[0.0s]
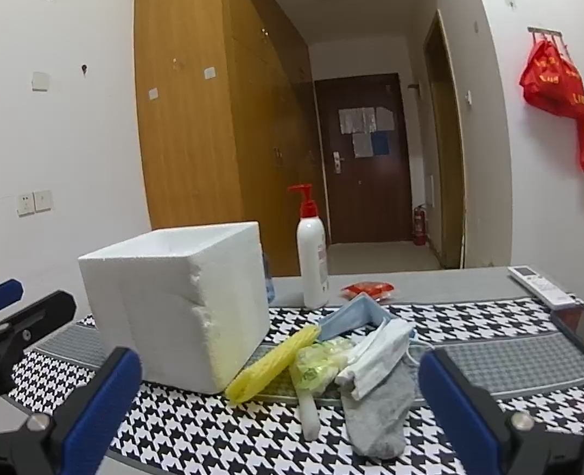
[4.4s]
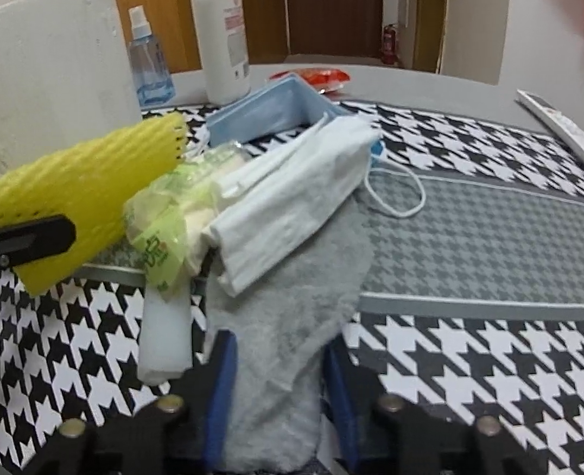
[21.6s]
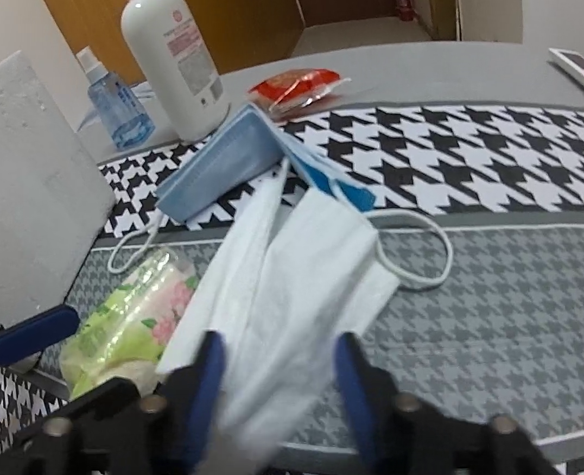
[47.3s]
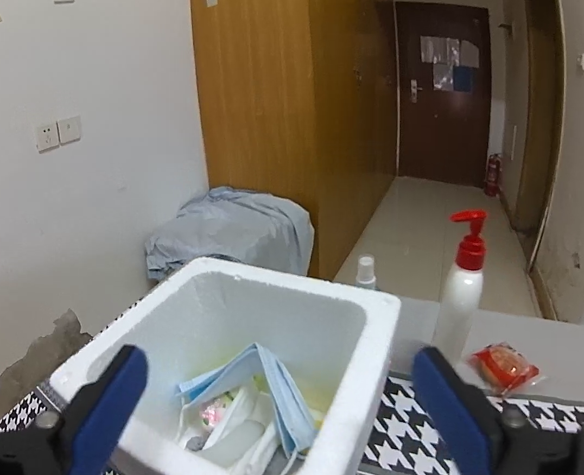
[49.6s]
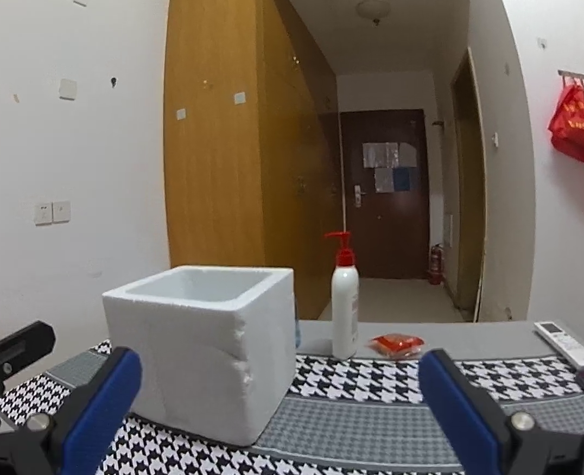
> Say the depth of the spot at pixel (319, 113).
2.85 m.
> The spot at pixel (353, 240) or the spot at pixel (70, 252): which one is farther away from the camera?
The spot at pixel (353, 240).
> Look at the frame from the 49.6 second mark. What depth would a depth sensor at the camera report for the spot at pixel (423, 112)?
3.55 m.
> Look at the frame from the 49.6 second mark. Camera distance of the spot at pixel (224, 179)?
1.63 m.
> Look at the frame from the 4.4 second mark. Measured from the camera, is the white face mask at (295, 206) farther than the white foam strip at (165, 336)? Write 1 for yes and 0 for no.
1
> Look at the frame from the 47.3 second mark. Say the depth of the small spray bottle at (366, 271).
0.34 m.
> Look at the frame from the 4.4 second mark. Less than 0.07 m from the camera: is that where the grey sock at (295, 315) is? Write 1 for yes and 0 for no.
0
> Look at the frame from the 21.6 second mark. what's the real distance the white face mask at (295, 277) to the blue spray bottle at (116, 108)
0.30 m.
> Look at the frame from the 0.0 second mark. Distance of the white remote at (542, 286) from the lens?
0.43 m.
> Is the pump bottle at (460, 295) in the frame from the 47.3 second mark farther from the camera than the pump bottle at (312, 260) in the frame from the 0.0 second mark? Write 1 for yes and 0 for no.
0
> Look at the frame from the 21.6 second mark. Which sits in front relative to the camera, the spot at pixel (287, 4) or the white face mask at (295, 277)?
The white face mask at (295, 277).
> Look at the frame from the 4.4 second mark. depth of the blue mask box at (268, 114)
0.25 m.
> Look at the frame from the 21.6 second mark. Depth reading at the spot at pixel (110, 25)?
1.05 m.
